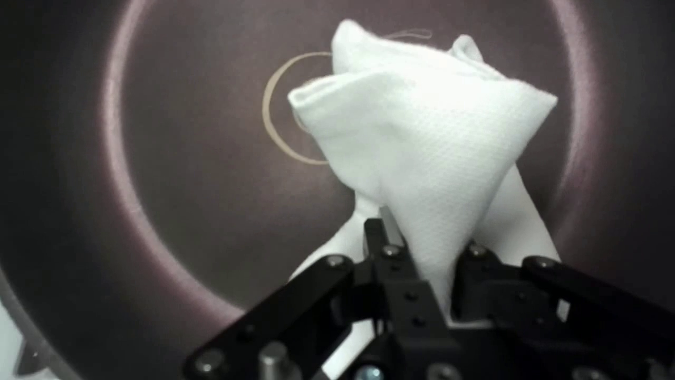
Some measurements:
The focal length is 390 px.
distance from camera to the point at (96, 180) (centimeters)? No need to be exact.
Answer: 20 cm.
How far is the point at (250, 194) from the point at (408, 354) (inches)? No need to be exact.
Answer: 5 in.
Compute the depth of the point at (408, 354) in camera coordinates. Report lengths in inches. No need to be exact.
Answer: 3 in.
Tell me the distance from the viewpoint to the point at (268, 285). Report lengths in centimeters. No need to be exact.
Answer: 20 cm.
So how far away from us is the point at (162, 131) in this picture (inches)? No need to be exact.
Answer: 8 in.
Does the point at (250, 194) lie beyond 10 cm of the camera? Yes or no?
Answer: Yes.
